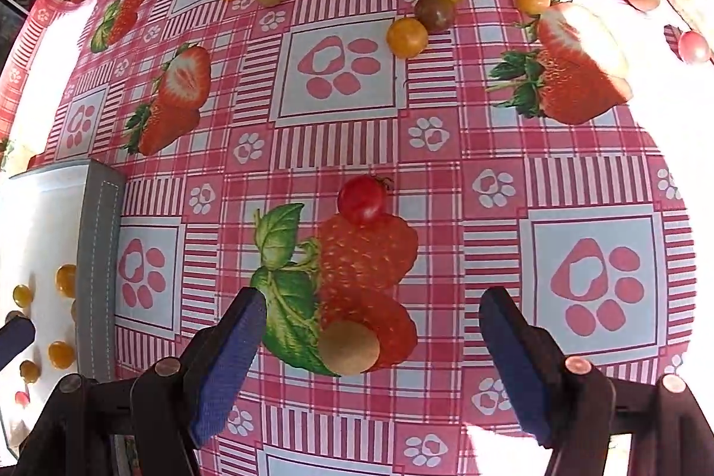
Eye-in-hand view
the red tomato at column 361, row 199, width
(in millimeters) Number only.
22
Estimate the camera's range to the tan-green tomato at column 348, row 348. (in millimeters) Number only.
140
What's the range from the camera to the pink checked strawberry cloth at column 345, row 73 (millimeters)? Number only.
193
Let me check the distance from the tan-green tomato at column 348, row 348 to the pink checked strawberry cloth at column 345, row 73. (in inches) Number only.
5.5
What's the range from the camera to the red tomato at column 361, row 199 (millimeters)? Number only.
157
